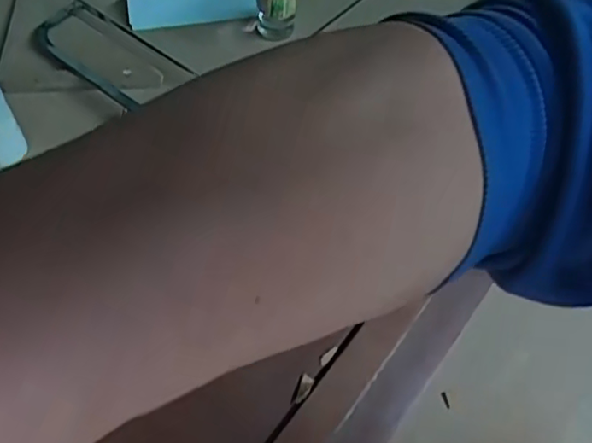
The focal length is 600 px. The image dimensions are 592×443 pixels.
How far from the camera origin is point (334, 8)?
1.031 metres

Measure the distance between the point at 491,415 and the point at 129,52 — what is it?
68.7cm

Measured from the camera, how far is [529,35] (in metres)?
0.195

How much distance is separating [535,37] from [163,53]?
29.88 inches

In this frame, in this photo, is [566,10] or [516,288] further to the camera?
[516,288]

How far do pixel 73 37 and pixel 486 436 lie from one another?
77.6cm

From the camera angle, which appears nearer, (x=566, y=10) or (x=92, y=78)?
(x=566, y=10)

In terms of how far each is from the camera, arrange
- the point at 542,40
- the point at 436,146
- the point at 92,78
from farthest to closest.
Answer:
the point at 92,78 > the point at 542,40 > the point at 436,146

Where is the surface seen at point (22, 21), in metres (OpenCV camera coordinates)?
(-0.421, -0.308, 0.903)

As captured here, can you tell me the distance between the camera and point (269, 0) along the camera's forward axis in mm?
881

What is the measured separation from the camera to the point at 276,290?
0.443ft

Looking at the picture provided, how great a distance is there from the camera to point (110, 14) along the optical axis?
93.3 centimetres

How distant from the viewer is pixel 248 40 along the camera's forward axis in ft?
3.086

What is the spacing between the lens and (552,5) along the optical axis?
0.206 meters

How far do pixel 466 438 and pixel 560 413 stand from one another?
110 mm

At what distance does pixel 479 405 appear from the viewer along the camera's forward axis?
0.663m

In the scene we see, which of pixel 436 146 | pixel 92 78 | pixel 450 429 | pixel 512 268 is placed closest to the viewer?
pixel 436 146

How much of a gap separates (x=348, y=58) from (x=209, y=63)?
736 mm

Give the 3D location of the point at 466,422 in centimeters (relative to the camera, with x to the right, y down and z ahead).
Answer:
(17.9, 21.0, 64.4)

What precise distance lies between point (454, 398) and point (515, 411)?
6.7 cm

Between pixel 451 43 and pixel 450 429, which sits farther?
pixel 450 429

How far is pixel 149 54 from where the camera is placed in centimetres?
87.7

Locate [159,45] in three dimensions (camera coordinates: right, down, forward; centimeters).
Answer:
(-20.3, -26.2, 88.2)
